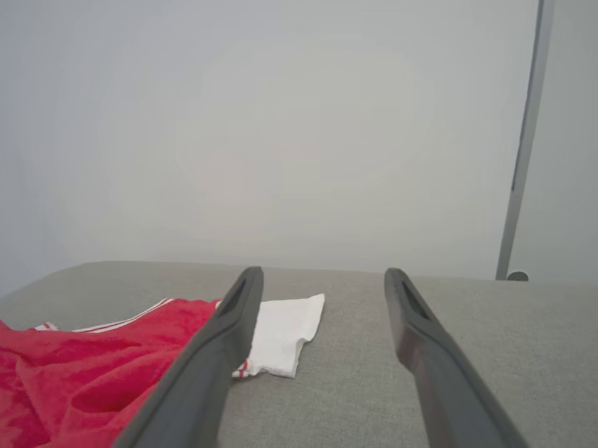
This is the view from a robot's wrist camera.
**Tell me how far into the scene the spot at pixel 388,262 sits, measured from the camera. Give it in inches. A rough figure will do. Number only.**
25

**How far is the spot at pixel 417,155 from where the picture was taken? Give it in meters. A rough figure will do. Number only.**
0.57

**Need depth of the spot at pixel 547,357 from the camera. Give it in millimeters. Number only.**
251

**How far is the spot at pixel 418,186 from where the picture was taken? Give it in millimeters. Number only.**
580

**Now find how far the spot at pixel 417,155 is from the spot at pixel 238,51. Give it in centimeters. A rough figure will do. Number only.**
39

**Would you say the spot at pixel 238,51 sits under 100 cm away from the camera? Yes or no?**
Yes

